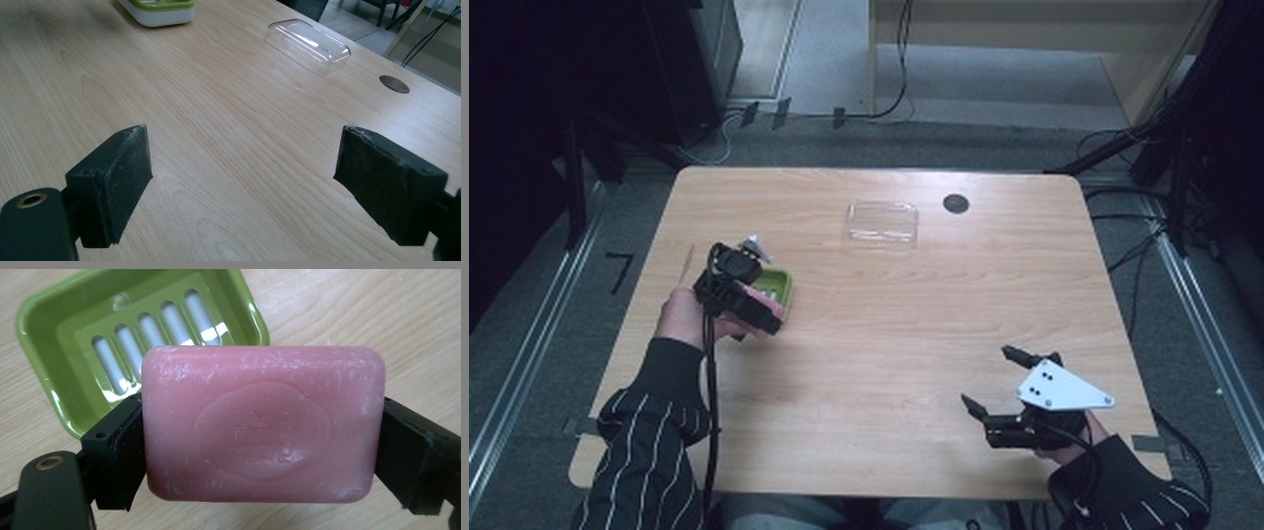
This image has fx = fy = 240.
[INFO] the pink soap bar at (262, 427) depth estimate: 6.9 cm
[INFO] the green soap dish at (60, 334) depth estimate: 15.0 cm
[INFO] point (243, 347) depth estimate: 6.9 cm
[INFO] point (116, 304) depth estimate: 15.2 cm
